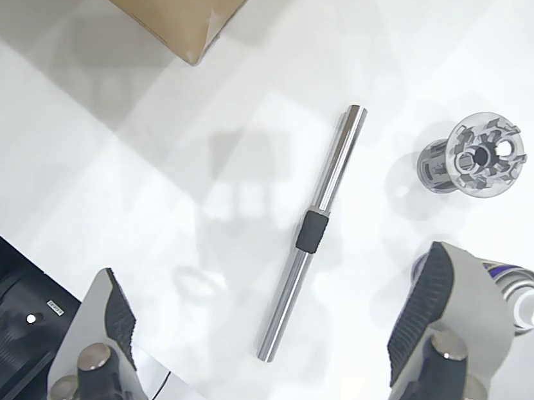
**Judging by the image, how wide do you think the grey spool is?**
75 millimeters.

**Depth-wise, the upright spray can or the shiny metal rod: which comes first?**
The upright spray can.

